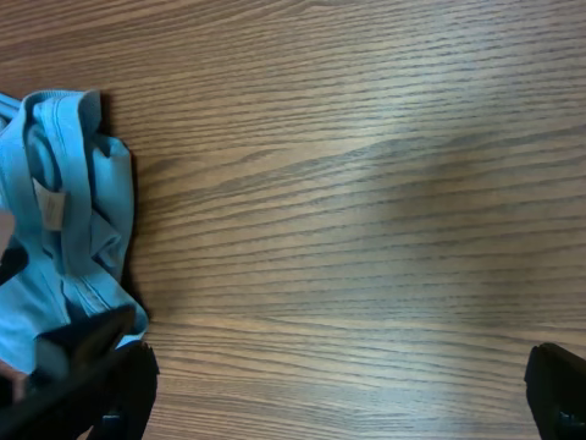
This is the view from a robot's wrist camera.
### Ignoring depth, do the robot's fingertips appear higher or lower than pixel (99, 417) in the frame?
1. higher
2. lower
1. higher

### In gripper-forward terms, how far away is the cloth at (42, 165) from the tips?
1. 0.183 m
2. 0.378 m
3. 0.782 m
1. 0.183 m

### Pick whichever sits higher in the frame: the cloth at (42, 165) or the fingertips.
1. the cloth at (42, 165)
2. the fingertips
1. the cloth at (42, 165)

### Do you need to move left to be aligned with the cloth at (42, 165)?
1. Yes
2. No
1. Yes

